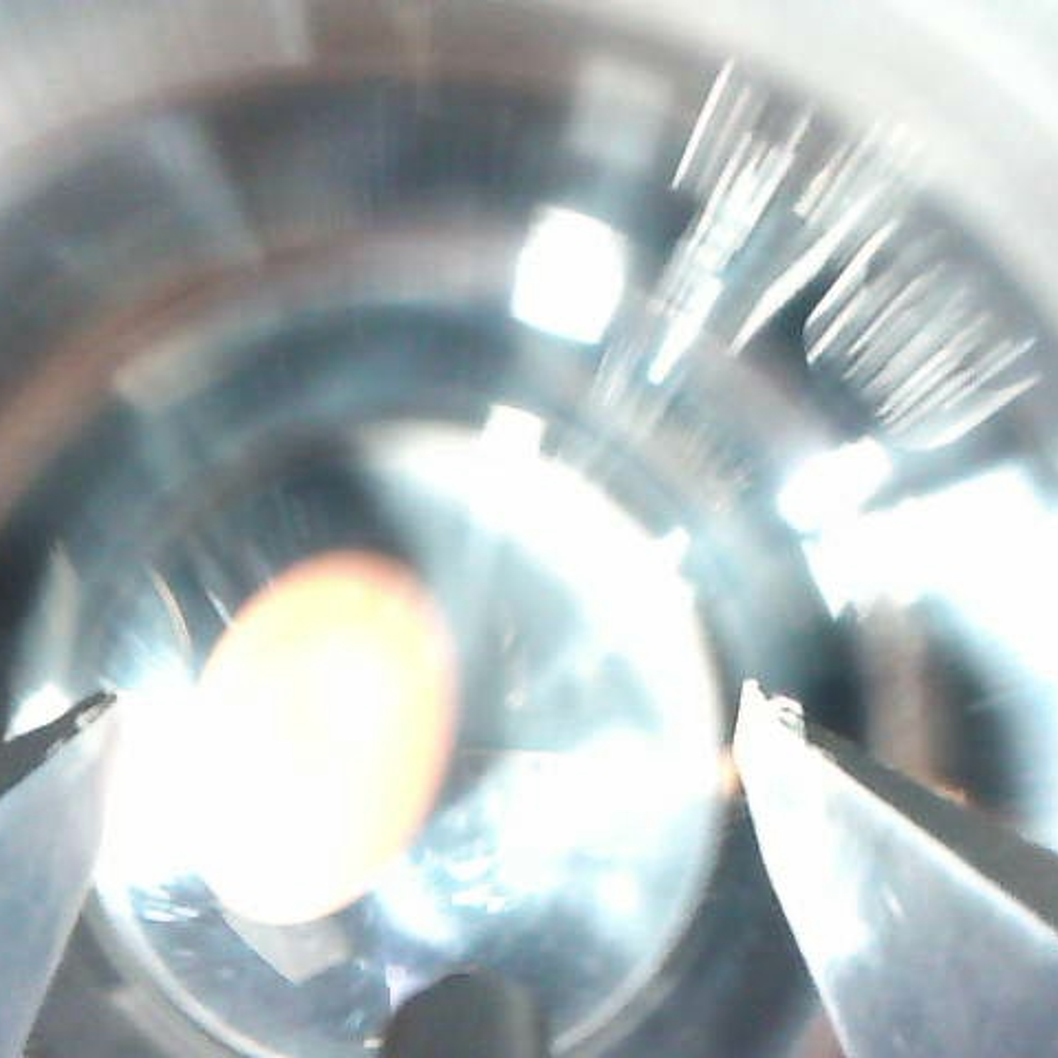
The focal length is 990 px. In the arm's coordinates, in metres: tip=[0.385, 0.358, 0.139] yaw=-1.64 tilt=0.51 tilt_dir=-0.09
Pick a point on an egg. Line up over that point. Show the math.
Egg: pixel (320, 739)
Spot straight below the gripper: (445, 721)
Error right in the image ≈ -0.027 m
Error up in the image ≈ -0.004 m
Image right, in the arm's axes = (cos(yaw), sin(yaw)) = (cos(-1.64), sin(-1.64)) = (-0.069, -0.998)
Image up, in the arm's axes = (-sin(yaw), cos(yaw)) = (0.998, -0.069)
Move = error right * image right + error up * image up = -0.027 * (-0.069, -0.998) + (-0.004) * (0.998, -0.069) = (-0.002, 0.027) m
New position = tip + move = (0.385, 0.358) + (-0.002, 0.027) = (0.383, 0.385) m
Distance to move = sqrt((-0.002)^2 + 0.027^2) = 0.027 m
Lined up to begin with (within 0.02 m)? 0.027 >= 0.02, so no
